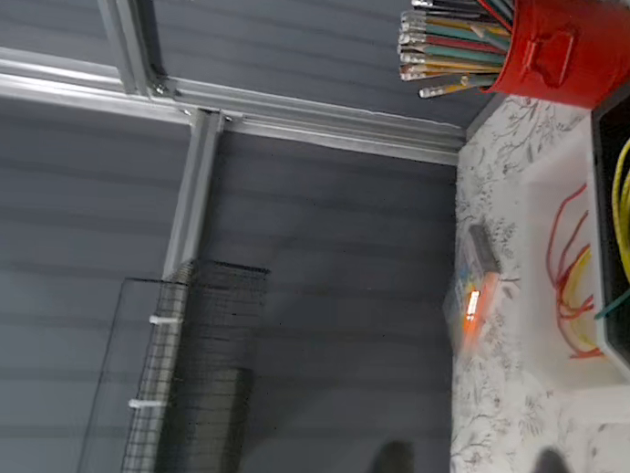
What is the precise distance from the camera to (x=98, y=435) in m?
0.841

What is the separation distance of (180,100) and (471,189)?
42.0cm

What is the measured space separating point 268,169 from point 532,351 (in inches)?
21.92

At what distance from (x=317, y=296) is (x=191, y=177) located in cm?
22.9

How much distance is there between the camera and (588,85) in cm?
45.6

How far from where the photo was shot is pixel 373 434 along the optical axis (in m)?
0.873

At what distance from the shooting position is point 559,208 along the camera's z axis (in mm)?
467

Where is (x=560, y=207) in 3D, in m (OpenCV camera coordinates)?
(0.195, -0.020, 0.464)

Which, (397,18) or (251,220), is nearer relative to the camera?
(397,18)

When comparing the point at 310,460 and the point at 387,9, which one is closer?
the point at 387,9

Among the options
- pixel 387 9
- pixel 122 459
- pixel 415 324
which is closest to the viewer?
pixel 387 9

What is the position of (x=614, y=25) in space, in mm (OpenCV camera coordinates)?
(240, -159, 441)

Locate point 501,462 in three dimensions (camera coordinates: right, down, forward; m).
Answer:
(0.202, 0.222, 0.665)

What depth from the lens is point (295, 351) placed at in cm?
88.6

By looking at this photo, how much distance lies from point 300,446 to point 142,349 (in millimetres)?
225

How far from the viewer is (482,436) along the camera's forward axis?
2.393 feet

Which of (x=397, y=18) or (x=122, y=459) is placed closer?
(x=397, y=18)

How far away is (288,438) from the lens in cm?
86.4

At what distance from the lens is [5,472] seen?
833 millimetres

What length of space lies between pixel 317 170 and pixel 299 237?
9.8 centimetres

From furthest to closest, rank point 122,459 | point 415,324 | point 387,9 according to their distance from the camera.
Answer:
point 415,324, point 122,459, point 387,9

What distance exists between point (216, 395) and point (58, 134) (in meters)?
0.395

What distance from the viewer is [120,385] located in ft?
2.802
